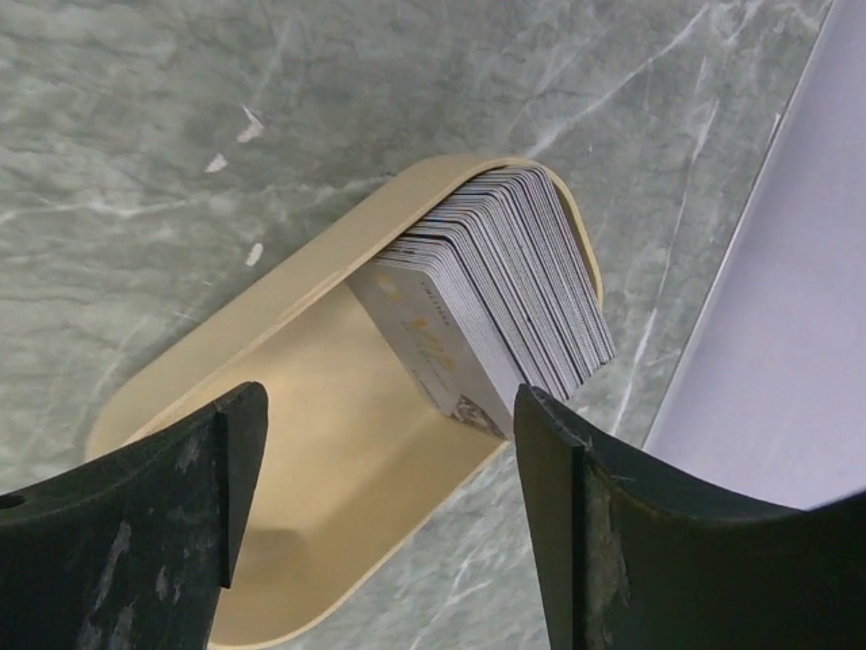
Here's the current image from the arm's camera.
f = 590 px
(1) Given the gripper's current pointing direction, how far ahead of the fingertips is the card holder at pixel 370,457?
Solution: 1.2 in
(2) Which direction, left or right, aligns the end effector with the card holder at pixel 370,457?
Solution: left
